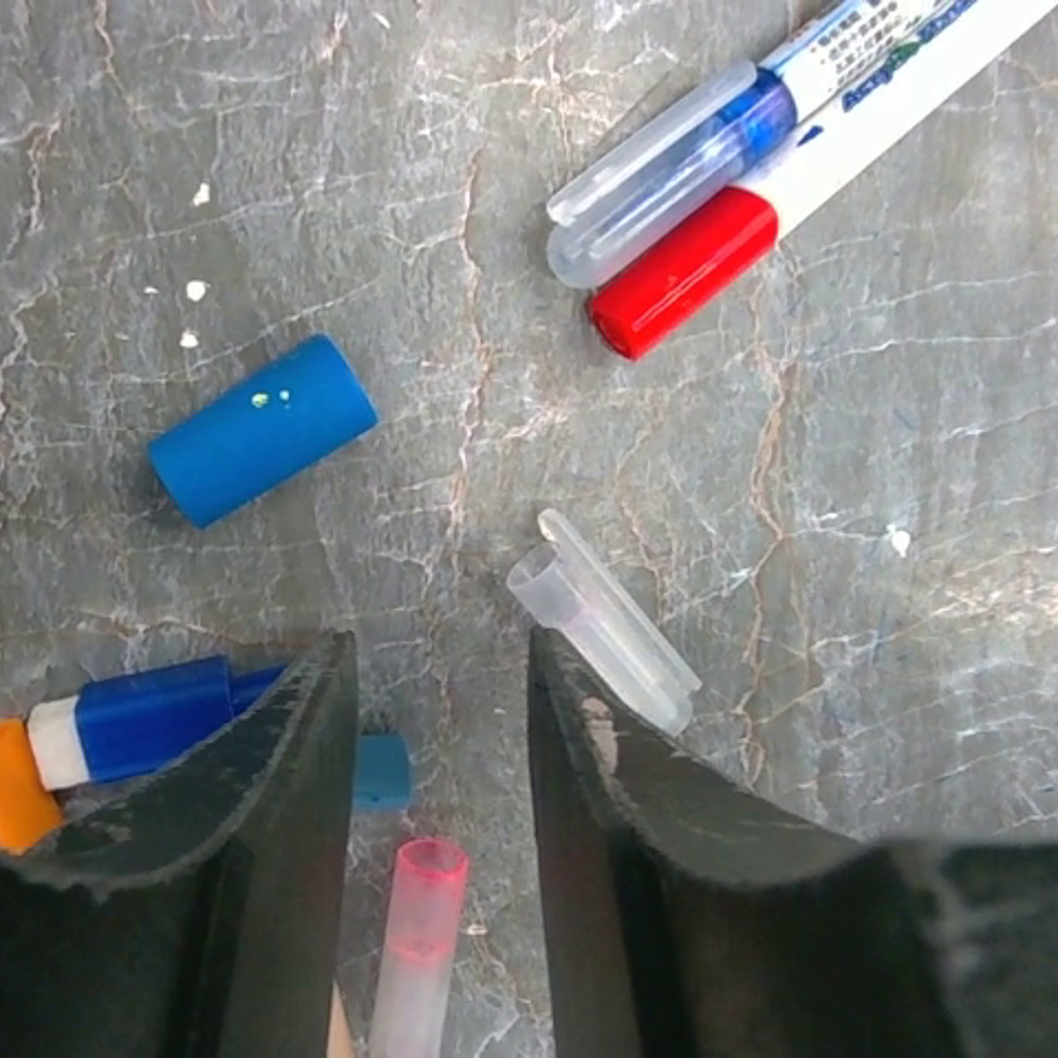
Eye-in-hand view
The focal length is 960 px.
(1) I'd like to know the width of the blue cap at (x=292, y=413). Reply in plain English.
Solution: About 15 millimeters across.
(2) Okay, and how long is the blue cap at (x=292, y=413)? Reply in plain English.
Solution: Approximately 30 millimeters.
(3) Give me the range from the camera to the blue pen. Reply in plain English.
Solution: It's about 142 millimeters away.
